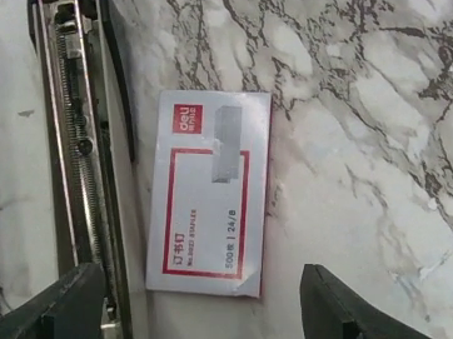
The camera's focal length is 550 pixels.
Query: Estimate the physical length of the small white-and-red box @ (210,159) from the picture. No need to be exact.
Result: Around 7 cm
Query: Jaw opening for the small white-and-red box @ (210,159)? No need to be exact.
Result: Around 4 cm
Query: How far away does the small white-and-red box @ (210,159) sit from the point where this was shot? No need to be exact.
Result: Around 18 cm
